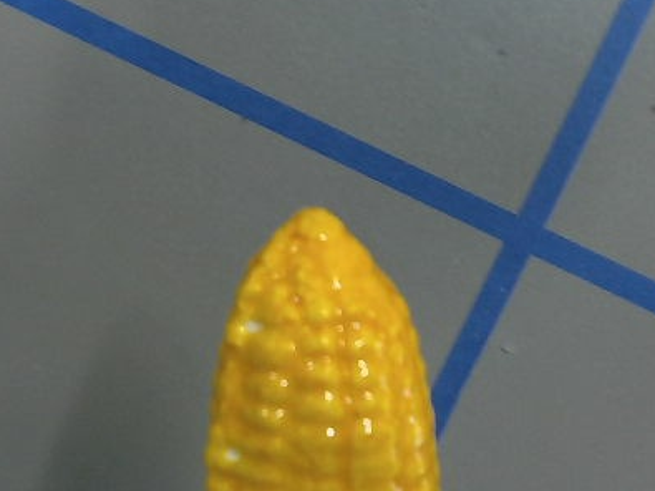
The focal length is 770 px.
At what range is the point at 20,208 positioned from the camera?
25.6cm

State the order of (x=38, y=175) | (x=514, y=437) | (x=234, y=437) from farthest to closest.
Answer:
(x=514, y=437) > (x=38, y=175) > (x=234, y=437)

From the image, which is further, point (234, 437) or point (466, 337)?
point (466, 337)

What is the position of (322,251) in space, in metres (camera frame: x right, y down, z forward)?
(-0.001, 0.001, 0.138)

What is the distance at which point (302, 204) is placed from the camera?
10.36 inches

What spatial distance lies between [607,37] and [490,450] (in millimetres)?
147

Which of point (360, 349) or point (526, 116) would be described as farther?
point (526, 116)

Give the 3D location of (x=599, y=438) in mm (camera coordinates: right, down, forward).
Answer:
(94, 67, 282)

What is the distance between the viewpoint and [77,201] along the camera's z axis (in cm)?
25.7

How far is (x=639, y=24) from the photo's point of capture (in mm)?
265

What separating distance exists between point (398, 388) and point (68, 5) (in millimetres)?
187

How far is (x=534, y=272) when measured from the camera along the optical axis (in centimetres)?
27.3

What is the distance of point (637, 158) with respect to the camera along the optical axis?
0.889 ft

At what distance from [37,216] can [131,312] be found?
0.047m

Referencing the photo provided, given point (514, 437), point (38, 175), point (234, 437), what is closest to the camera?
point (234, 437)

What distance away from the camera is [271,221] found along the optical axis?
0.263 metres

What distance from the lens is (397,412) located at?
0.129 m

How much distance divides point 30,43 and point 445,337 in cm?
17.5

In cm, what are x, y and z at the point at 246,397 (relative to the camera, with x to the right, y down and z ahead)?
(-1.4, 2.5, 12.8)

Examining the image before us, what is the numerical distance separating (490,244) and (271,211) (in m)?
0.076

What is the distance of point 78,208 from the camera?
25.7 centimetres

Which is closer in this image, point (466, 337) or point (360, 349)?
point (360, 349)

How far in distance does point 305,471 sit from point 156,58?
0.172m
